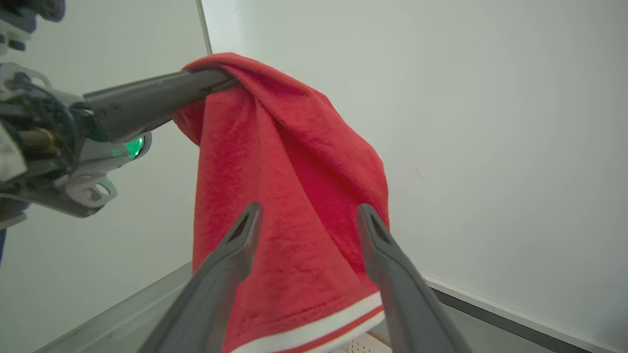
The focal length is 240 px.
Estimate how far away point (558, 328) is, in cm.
45.6
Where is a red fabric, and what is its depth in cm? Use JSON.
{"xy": [286, 158], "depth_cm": 13.4}
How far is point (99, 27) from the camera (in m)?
0.492
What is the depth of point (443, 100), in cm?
45.2
